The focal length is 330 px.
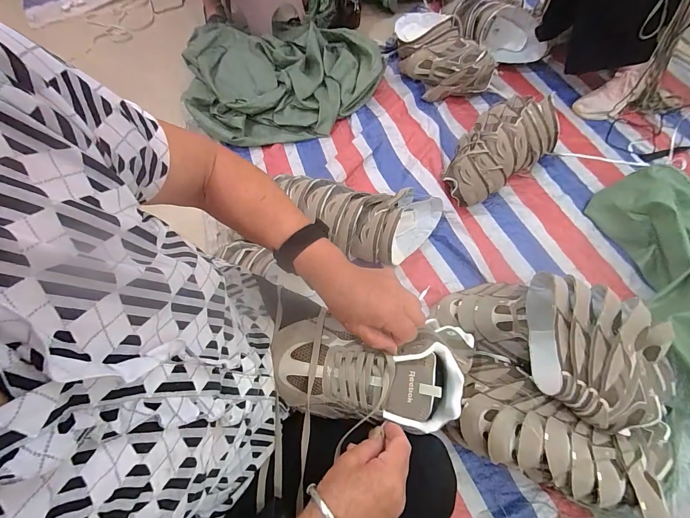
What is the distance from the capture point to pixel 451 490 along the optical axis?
38.2 centimetres

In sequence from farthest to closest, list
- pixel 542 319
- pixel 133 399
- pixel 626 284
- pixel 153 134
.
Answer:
pixel 626 284 > pixel 542 319 > pixel 153 134 > pixel 133 399

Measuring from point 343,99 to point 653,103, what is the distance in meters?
1.044

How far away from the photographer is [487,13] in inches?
45.41

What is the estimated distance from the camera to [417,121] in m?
1.113

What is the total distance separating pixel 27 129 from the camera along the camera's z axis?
0.593ft

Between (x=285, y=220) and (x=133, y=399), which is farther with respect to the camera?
(x=285, y=220)

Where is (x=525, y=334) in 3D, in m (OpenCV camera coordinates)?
(0.397, 0.166, 0.726)

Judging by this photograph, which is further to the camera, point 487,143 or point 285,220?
point 487,143

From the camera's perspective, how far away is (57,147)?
192 millimetres

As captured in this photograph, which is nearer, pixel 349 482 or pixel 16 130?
pixel 16 130

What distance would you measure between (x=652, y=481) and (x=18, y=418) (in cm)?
84.4

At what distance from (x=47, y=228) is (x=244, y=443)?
27.6 centimetres

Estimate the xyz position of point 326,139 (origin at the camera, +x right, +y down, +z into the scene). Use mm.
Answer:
(-61, -392, 1085)

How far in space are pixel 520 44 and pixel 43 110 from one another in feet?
4.683

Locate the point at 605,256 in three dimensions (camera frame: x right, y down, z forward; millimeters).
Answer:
(705, -7, 893)

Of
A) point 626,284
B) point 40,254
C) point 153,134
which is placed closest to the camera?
point 40,254

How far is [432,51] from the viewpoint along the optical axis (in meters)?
1.055

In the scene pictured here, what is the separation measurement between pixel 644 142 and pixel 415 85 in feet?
2.480

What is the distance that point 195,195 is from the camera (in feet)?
1.201

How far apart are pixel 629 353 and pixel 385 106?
3.184ft

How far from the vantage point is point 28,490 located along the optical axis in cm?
15.9

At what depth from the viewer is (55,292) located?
17.8cm
